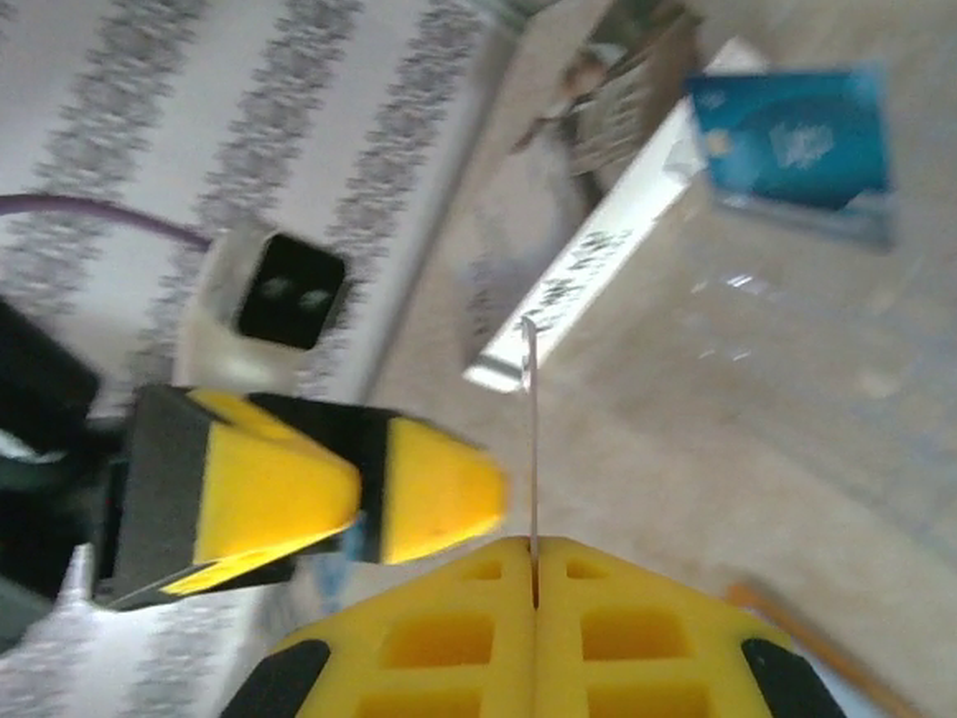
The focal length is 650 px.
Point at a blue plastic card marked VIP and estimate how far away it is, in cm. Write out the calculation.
Location: (793, 142)
Endpoints: (788, 73), (793, 223)
Span in pixels = √((793 - 788)² + (223 - 73)²) = 150 px
Actual span ≈ 4.9 cm
Distance = focal length × actual span / span in pixels = 650 × 4.9 / 150 = 21.2 cm
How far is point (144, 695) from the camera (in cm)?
72.5
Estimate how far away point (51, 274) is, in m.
0.625
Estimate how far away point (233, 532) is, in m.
0.158
